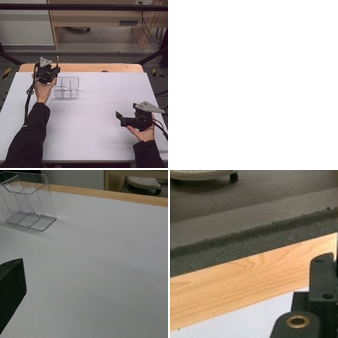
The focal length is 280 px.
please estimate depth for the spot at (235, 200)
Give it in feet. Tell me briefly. Approximately 5.4 ft.
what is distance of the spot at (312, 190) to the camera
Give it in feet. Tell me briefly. 5.4 ft from the camera.
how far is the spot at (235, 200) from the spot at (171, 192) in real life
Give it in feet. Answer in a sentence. I'd say 1.3 ft.
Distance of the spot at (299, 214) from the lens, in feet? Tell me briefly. Maybe 4.9 ft.
